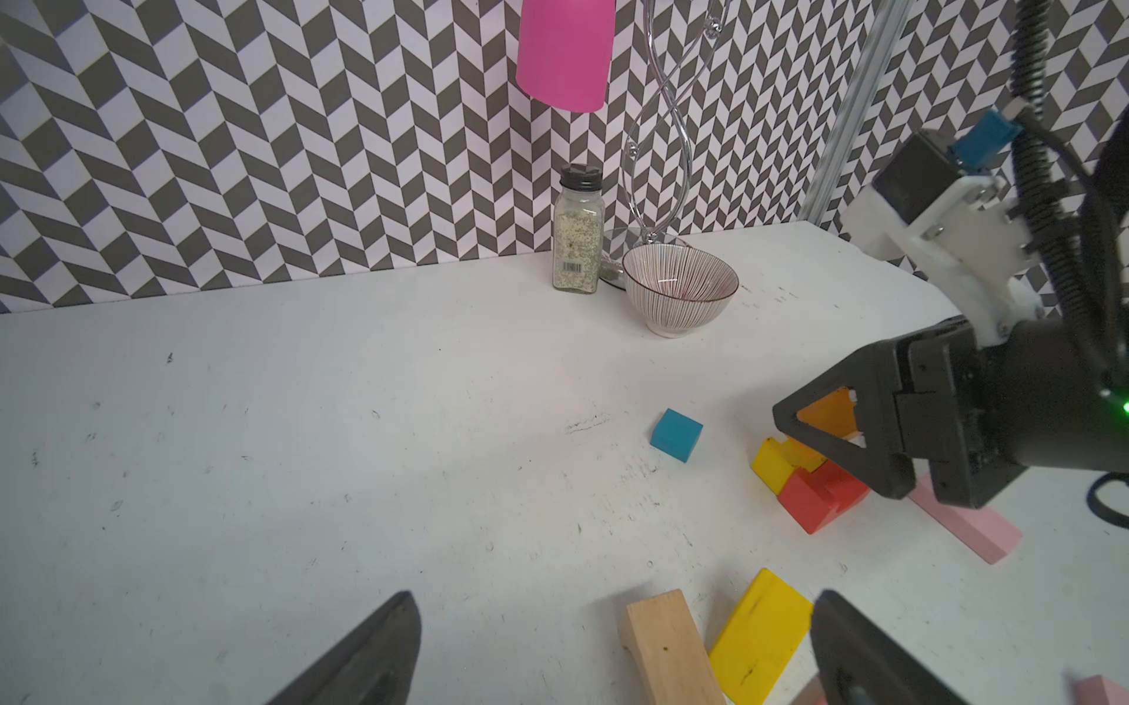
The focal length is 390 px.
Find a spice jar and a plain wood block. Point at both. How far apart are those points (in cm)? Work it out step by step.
Spice jar: pixel (578, 209), depth ≈ 39.2 cm
Plain wood block: pixel (660, 637), depth ≈ 17.9 cm
Difference across the image ≈ 27.7 cm
Depth difference = 39.2 - 17.9 = 21.3 cm
Straight-line distance = √(difference across the image² + depth difference²) = √(27.7² + 21.3²) = 34.9 cm
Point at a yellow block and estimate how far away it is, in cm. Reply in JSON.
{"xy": [770, 620], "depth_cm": 19.6}
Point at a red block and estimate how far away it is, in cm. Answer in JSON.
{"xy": [817, 495], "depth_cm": 25.1}
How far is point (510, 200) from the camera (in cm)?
49.1
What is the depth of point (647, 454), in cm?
29.2
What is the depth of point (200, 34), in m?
0.306
